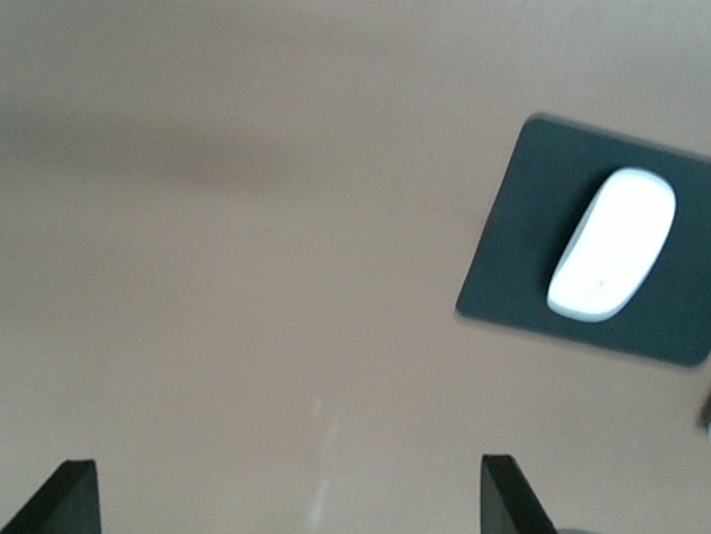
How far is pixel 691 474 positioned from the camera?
1.883 feet

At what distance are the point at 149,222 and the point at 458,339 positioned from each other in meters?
0.246

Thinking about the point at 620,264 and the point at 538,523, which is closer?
the point at 538,523

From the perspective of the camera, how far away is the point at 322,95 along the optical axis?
0.413 meters

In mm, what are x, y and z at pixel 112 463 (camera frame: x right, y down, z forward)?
(-206, 166, 551)

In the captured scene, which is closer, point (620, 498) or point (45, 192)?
point (45, 192)

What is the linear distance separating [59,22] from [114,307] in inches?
8.12

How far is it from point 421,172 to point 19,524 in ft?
1.163

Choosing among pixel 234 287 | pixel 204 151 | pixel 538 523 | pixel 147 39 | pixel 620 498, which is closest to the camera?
pixel 538 523

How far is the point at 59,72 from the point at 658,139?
1.304 feet

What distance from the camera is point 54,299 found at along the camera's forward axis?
18.78 inches

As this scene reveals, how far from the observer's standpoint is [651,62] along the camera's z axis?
41.1 cm

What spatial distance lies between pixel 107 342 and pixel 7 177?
5.66 inches

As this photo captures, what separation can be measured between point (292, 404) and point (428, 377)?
110 mm

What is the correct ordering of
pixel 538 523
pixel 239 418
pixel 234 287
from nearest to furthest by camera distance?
pixel 538 523, pixel 234 287, pixel 239 418

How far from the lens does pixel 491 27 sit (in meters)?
0.397

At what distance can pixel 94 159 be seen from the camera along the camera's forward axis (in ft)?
1.403

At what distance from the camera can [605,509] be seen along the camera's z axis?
590mm

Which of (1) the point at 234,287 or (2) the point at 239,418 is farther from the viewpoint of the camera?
(2) the point at 239,418

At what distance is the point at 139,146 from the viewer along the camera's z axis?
16.71 inches

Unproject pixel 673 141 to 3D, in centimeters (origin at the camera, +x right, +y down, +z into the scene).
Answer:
(21.4, -8.5, 43.6)

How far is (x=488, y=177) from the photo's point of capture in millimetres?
443

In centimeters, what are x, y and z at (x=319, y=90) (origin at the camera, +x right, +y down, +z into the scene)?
(-2.3, -11.4, 41.2)
